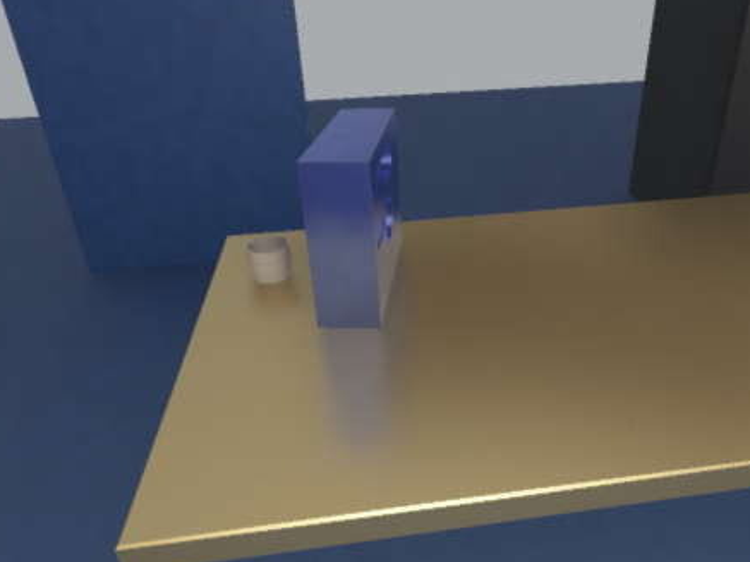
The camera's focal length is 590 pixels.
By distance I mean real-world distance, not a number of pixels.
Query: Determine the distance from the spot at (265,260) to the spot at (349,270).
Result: ~15.9 centimetres
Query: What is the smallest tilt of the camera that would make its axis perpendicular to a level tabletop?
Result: ~61°
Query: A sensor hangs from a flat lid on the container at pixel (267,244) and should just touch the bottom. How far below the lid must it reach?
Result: ~4.0 centimetres
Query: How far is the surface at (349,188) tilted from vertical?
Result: ~0°
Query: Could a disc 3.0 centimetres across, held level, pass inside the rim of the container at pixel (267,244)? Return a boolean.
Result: true
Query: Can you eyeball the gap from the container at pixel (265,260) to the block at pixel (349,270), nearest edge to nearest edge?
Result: ~6.0 centimetres
